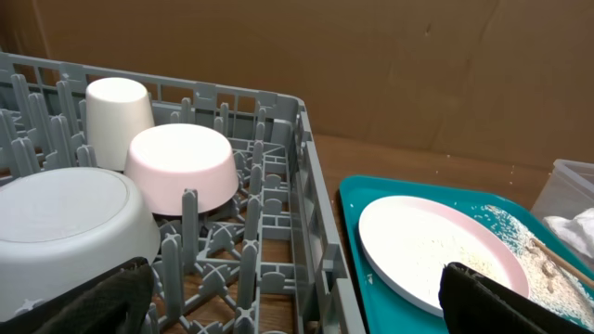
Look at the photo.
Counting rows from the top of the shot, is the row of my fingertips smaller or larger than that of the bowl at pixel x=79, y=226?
Larger.
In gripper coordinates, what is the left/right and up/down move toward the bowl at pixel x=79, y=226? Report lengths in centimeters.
14.2 cm to the left; 4.9 cm down.
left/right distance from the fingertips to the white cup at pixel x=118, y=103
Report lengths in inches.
7.1 in to the left.
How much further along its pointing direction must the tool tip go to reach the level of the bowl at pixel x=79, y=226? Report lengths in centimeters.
8.7 cm.
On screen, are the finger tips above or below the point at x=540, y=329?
Above.
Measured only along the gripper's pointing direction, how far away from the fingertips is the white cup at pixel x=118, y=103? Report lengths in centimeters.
22.7 cm.
